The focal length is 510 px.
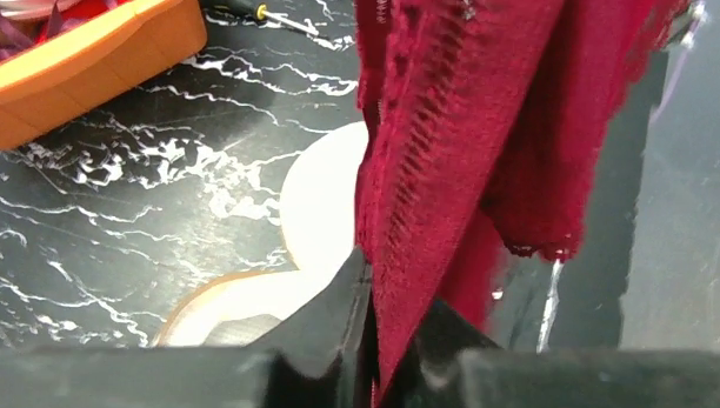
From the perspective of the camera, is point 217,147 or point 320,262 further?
point 217,147

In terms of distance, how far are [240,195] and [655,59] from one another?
0.400m

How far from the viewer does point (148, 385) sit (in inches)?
1.30

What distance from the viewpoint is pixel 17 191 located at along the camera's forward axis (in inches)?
18.51

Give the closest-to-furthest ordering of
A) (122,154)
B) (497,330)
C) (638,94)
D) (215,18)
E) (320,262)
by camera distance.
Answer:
(497,330) → (320,262) → (638,94) → (122,154) → (215,18)

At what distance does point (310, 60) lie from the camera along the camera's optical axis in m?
0.492

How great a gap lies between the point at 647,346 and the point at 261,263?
303 millimetres

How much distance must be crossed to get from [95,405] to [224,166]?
0.440 m

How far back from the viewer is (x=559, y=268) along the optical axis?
394 mm

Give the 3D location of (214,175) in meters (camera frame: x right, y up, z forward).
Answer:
(-0.127, 0.025, 0.455)

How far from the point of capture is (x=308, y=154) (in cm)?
44.4

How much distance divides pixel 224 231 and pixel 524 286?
24.9 centimetres

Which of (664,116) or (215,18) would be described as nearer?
(664,116)

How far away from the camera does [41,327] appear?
1.378ft

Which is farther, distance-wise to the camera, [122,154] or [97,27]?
[122,154]

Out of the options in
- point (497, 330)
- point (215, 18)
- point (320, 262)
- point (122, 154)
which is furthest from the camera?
point (215, 18)

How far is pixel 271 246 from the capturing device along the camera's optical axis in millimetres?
425

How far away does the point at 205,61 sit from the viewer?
19.79 inches

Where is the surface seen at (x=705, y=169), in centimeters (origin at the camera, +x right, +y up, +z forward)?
(29.3, 2.9, 41.0)

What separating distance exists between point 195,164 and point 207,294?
160mm

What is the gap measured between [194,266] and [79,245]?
10.5 cm

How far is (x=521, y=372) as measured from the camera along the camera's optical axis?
0.105 ft

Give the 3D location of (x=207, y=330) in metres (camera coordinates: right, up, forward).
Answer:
(-0.097, -0.081, 0.333)
